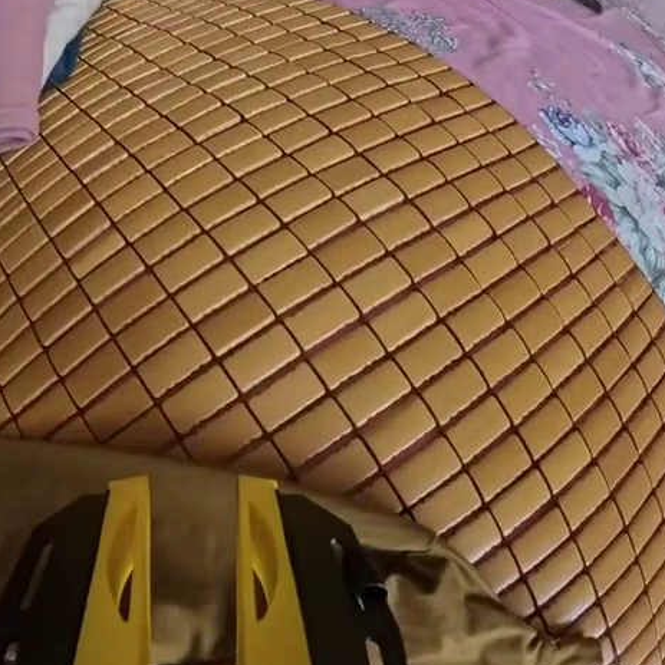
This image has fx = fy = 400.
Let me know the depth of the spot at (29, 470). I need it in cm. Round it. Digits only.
16
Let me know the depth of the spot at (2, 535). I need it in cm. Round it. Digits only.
14
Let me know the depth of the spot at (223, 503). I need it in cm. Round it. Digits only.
18
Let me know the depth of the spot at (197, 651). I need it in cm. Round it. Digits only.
14
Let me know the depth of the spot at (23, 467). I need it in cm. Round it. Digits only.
16
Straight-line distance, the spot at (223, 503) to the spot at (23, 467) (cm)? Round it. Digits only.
11
